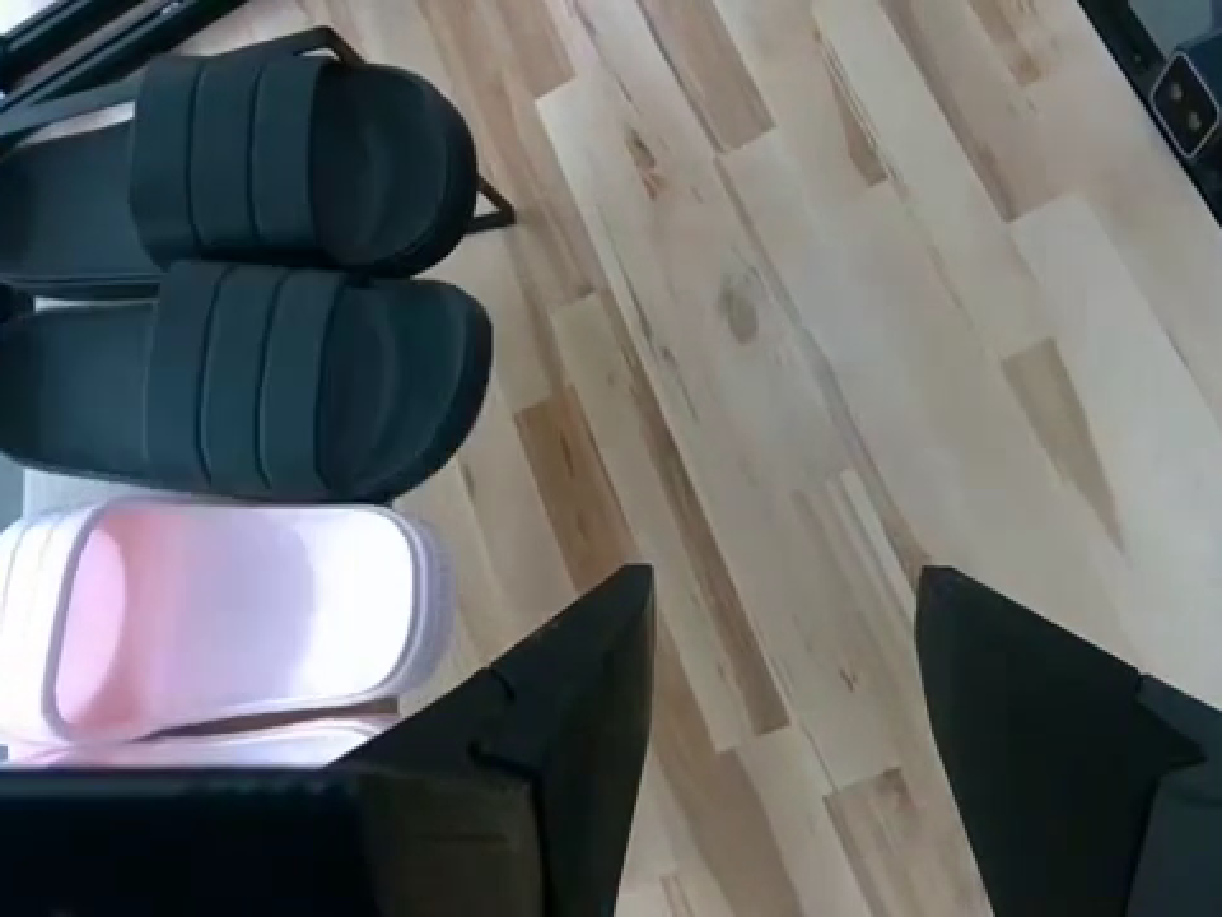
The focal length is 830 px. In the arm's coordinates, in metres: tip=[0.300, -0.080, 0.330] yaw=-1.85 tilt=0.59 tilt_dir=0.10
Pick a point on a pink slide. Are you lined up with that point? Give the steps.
Pink slide: at (151, 615)
Where the gripper would land: (906, 623)
Error right in the picture ≈ -0.291 m
Error up in the picture ≈ 0.003 m
Picture right, in the arm's axes = (cos(yaw), sin(yaw)) = (cos(-1.85), sin(-1.85)) = (-0.276, -0.961)
Picture up, in the arm's axes = (-sin(yaw), cos(yaw)) = (0.961, -0.276)
Move = error right × picture right + error up × picture up = -0.291 × (-0.276, -0.961) + 0.003 × (0.961, -0.276) = (0.083, 0.279) m
Target = tip + move = (0.300, -0.080) + (0.083, 0.279) = (0.383, 0.199) m
Distance to move = √(0.083² + 0.279²) = 0.291 m
Lined up (within 0.02 m)? 0.291 ≥ 0.02, so no
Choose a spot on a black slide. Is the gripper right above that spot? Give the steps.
Black slide: at (281, 385)
Where the gripper would land: (906, 623)
Error right in the picture ≈ -0.223 m
Error up in the picture ≈ 0.089 m
Picture right, in the arm's axes = (cos(yaw), sin(yaw)) = (cos(-1.85), sin(-1.85)) = (-0.276, -0.961)
Picture up, in the arm's axes = (-sin(yaw), cos(yaw)) = (0.961, -0.276)
Move = error right × picture right + error up × picture up = -0.223 × (-0.276, -0.961) + 0.089 × (0.961, -0.276) = (0.147, 0.190) m
Target = tip + move = (0.300, -0.080) + (0.147, 0.190) = (0.447, 0.110) m
Distance to move = √(0.147² + 0.190²) = 0.240 m
Lined up (within 0.02 m)? 0.240 ≥ 0.02, so no
